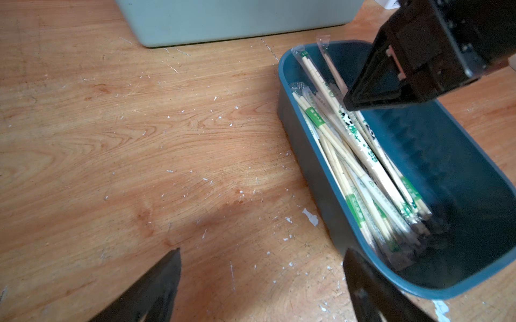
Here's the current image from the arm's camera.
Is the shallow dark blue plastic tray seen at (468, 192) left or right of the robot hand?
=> Right.
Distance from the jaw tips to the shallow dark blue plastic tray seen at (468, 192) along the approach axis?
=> 3.4 in.
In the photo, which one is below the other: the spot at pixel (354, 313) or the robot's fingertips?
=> The spot at pixel (354, 313).
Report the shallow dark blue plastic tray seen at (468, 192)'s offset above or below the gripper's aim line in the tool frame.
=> Down 1.1 in.
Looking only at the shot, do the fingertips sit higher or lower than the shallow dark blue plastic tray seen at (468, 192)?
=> Lower.
